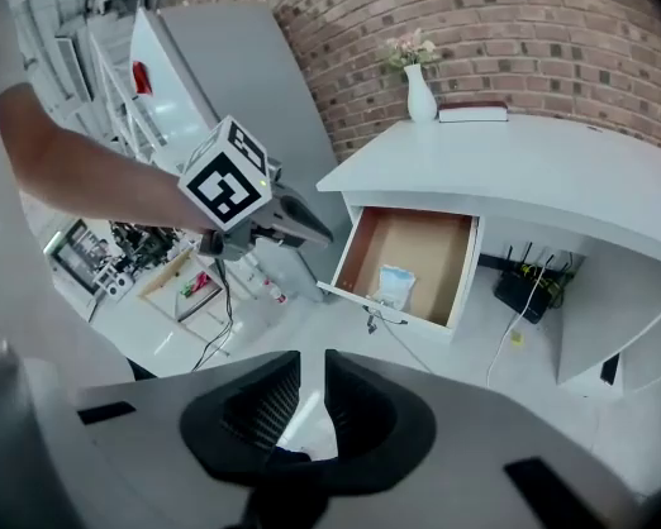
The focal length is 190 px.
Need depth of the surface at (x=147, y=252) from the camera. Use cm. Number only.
217.0
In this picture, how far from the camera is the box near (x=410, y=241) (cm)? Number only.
56.8
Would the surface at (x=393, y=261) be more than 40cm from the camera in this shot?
yes
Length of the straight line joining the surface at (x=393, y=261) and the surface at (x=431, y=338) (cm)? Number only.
58.0
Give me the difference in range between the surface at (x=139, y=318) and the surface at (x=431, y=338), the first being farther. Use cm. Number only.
105.1
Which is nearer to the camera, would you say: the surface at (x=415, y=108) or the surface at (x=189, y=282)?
surface at (x=415, y=108)
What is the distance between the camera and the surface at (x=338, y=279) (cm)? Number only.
57.6
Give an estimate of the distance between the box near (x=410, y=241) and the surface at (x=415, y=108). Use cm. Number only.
54.9
